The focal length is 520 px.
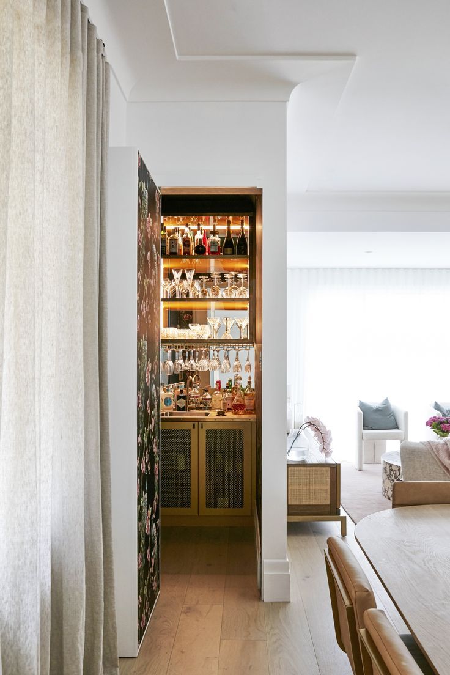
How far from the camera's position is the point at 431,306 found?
26.8 ft

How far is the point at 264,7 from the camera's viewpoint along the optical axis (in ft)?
7.87

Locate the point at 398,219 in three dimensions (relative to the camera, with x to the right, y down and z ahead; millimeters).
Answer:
(1898, -1284, 5703)

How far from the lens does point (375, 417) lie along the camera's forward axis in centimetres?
700

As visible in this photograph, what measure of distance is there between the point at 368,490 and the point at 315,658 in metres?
3.25

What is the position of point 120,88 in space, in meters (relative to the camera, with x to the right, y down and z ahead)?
(-0.59, -1.41, 2.96)

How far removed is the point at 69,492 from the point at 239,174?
2.15 m

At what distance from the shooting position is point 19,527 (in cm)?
138

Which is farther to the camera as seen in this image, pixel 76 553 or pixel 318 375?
pixel 318 375

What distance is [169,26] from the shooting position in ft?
8.31

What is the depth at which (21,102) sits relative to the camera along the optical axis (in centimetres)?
138

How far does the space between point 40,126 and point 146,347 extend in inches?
53.7

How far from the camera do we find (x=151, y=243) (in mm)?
2842

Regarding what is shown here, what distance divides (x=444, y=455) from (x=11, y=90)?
11.0 feet

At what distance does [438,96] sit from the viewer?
11.0 ft

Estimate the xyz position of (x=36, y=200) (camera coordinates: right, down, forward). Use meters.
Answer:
(-0.54, -0.39, 1.49)

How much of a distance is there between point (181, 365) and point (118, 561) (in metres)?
2.15

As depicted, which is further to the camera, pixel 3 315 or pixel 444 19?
pixel 444 19

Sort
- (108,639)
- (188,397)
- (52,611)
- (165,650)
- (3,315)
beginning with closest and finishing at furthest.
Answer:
(3,315)
(52,611)
(108,639)
(165,650)
(188,397)

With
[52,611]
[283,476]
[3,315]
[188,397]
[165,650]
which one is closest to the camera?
[3,315]

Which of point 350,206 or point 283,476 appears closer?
point 283,476

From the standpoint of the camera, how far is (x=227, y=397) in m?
4.35

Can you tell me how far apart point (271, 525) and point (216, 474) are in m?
1.04
